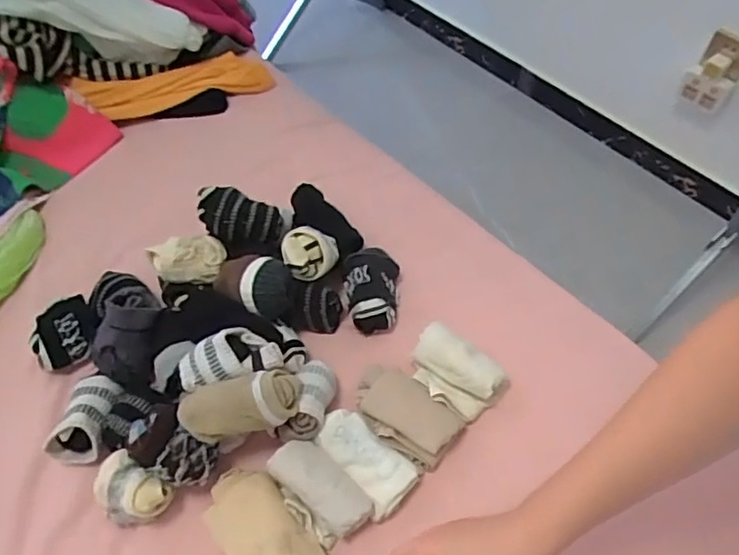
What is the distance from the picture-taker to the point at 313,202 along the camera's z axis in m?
0.711

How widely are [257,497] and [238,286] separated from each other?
0.209 meters

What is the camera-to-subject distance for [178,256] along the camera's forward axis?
2.041ft

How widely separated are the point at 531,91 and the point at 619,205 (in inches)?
16.86

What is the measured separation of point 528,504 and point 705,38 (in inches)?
49.10

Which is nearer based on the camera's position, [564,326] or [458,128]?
[564,326]

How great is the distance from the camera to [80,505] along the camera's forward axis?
553mm

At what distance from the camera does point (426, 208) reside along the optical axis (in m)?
0.746

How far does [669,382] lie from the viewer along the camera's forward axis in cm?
37.3

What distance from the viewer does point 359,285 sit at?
2.045 ft

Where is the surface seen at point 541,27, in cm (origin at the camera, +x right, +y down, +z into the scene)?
(41.1, -59.6, 137.9)

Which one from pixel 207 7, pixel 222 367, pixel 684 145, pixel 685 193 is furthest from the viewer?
pixel 685 193

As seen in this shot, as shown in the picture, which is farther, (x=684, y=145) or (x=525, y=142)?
(x=525, y=142)

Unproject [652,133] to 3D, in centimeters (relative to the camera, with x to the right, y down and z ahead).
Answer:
(67.8, -34.6, 138.3)

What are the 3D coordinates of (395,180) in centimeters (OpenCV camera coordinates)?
(3.6, -13.2, 78.8)

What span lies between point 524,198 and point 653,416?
4.353ft

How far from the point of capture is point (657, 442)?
374 mm

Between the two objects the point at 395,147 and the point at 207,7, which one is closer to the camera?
the point at 207,7

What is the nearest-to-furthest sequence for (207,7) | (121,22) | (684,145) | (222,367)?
1. (222,367)
2. (121,22)
3. (207,7)
4. (684,145)

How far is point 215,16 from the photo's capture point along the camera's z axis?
0.919 metres

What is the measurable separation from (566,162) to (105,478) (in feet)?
4.814

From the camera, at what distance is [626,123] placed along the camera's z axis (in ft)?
4.559

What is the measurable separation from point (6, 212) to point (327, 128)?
44.4cm
